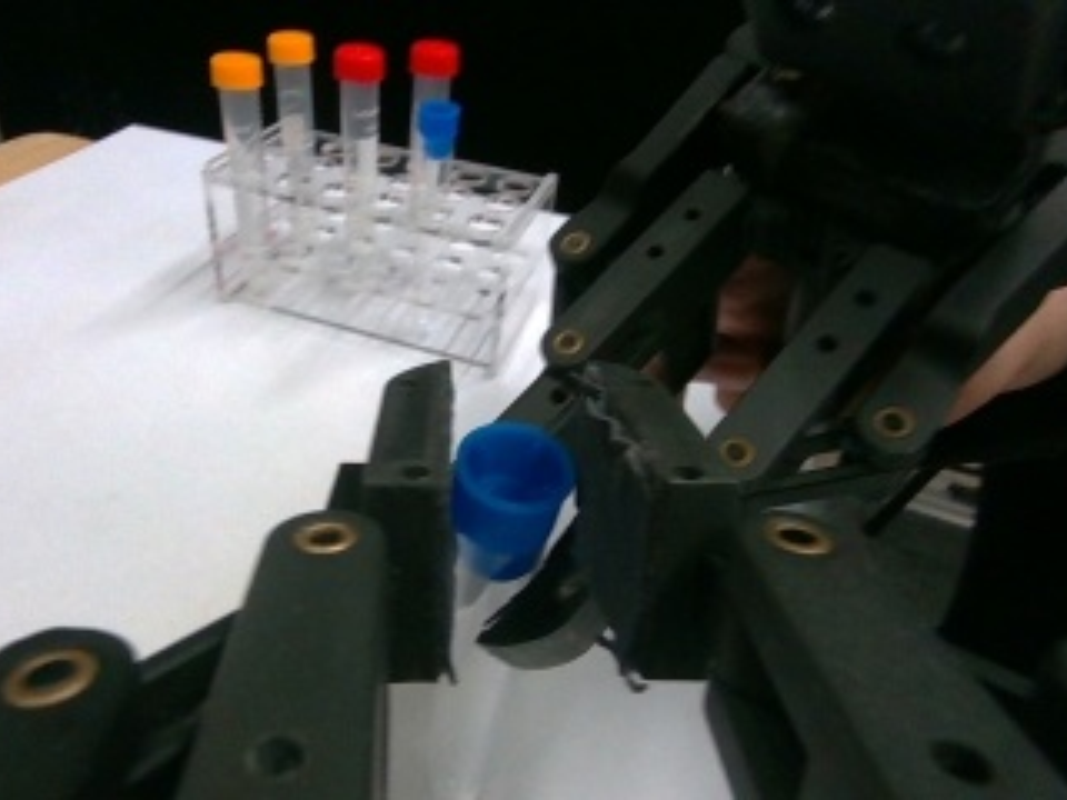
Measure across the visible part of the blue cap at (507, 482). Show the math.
True size ≈ 2.0 cm
Endpoints: (474, 550), (535, 428)
Size in pixels = √((535 - 474)² + (550 - 428)²) = 136 px
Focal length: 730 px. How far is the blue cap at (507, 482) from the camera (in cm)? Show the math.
Depth = focal length · true size / size in pixels = 730 · 2.0 / 136 = 10.7 cm
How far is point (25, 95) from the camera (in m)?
1.296
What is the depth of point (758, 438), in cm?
10.9
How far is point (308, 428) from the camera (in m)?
0.309
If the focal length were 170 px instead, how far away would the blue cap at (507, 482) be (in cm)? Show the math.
Depth = focal length · true size / size in pixels = 170 · 2.0 / 136 = 2.5 cm
